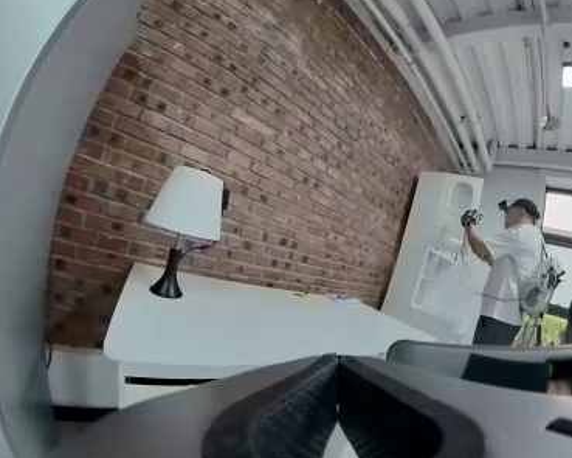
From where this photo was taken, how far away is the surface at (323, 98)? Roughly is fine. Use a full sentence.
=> The distance between the camera and the surface at (323, 98) comes out to 1.2 m.
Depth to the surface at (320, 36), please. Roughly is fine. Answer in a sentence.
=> The camera sees the surface at (320, 36) at a depth of 1.1 m.
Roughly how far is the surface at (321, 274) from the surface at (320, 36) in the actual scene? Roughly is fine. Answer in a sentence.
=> Measured in 3D, the distance from the surface at (321, 274) to the surface at (320, 36) is 1.4 m.
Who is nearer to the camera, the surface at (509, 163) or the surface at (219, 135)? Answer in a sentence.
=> Looking at the surface at (509, 163) and the surface at (219, 135), what sits nearer the lens is the surface at (219, 135).
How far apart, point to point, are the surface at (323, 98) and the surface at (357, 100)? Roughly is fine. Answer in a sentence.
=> Taking depth into account, the surface at (323, 98) and the surface at (357, 100) are 0.3 m apart.
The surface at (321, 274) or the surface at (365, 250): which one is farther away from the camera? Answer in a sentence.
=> Of the two, the surface at (321, 274) and the surface at (365, 250), the farther is the surface at (365, 250).
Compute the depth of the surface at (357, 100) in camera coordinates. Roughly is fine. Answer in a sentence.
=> The surface at (357, 100) lies at roughly 1.4 m from the camera.
